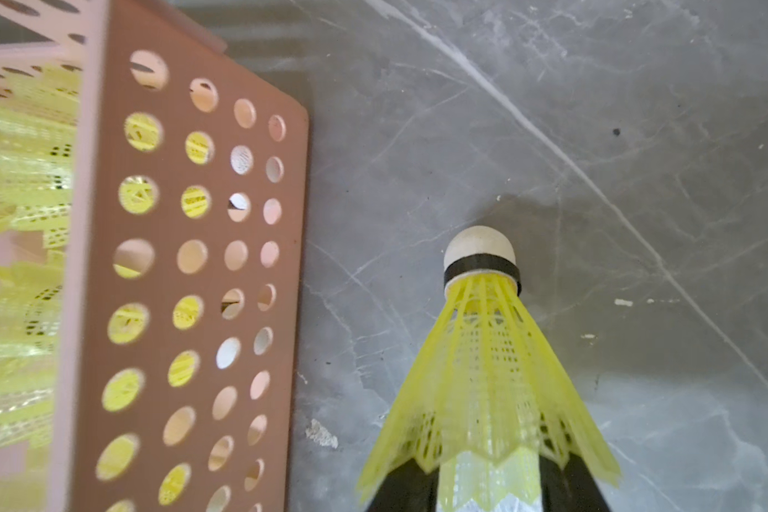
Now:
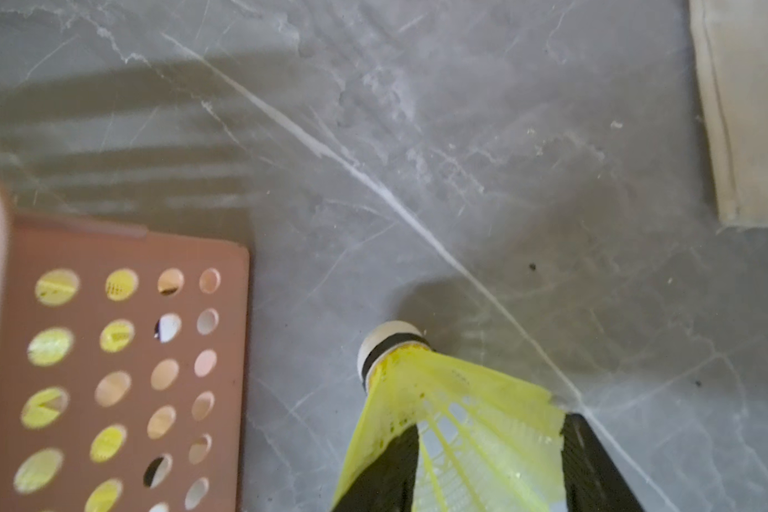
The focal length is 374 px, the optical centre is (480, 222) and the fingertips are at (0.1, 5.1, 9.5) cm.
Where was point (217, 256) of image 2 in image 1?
[283, 106]
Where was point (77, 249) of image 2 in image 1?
[166, 37]
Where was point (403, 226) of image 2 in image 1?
[477, 91]
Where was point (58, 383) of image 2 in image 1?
[149, 172]
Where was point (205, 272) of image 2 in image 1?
[273, 117]
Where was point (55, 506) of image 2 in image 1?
[148, 301]
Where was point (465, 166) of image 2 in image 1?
[547, 30]
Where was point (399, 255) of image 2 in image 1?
[472, 121]
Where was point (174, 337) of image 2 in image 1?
[247, 172]
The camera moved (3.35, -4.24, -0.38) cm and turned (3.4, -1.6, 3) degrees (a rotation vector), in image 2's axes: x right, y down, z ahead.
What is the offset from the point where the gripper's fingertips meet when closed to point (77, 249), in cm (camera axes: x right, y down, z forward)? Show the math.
In image 1: (166, 37)
Lens distortion: small, but non-square pixels can throw off triangulation
Estimated depth ≈ 10.7 cm
Right of the camera = (x - centre x) · depth / focal length = (77 - 480) · 10.7 / 374 = -11.5 cm
Down from the camera = (y - centre y) · depth / focal length = (249 - 222) · 10.7 / 374 = 0.8 cm
From the fingertips = (right, down, depth) - fingertips = (-11.5, 0.8, 10.7) - (0.1, 5.1, 9.5) = (-11.6, -4.3, 1.2) cm
If I closed now, would that point be between the fingertips? no
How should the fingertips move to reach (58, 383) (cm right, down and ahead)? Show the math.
In image 1: (149, 172)
Lens distortion: small, but non-square pixels can throw off triangulation
Estimated depth ≈ 10.2 cm
Right of the camera ≈ -11.6 cm
Down from the camera ≈ 4.1 cm
From the fingertips = (right, down, depth) - fingertips = (-11.6, 4.1, 10.2) - (0.1, 5.1, 9.5) = (-11.7, -1.0, 0.7) cm
If I closed now, would that point be between the fingertips? no
